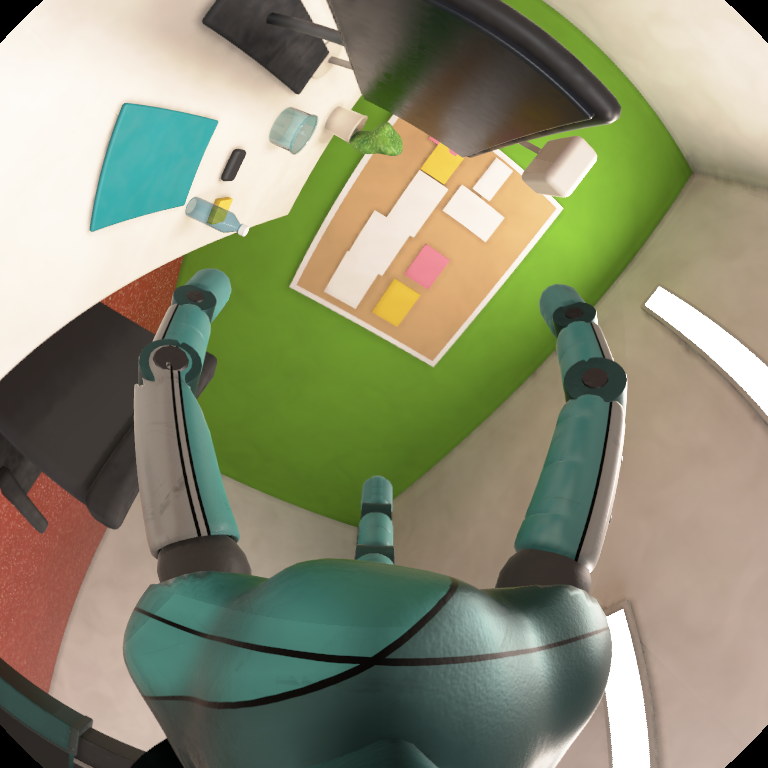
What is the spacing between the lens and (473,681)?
1.8cm

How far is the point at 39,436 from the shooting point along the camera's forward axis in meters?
0.296

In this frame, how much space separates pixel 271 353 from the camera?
2.444 meters

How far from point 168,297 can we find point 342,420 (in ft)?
6.272

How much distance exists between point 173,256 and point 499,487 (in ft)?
8.097

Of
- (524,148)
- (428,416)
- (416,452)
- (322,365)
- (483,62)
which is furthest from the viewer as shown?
(416,452)

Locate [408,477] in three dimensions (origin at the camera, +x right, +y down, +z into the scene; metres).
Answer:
(0.274, 1.047, 3.351)

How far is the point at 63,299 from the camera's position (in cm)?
31.1

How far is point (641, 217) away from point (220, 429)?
4449mm

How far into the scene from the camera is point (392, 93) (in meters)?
0.441

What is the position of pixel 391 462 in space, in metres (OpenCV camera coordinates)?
(0.079, 0.830, 3.199)

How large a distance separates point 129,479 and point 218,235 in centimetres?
82.4

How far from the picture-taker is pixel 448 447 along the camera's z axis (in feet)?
10.003

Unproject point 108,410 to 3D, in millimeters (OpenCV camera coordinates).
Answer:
(-537, 52, 433)

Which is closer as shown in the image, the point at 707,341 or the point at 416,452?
the point at 707,341

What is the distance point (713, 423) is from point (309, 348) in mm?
2773

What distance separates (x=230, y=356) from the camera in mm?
2465

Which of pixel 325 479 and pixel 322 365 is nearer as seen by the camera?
pixel 322 365

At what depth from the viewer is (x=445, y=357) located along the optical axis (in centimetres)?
243.4

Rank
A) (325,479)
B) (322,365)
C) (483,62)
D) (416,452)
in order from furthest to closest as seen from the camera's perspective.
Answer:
(325,479)
(416,452)
(322,365)
(483,62)

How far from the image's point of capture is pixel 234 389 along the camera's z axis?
267.8cm

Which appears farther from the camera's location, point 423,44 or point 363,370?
point 363,370

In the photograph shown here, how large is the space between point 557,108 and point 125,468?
776 millimetres
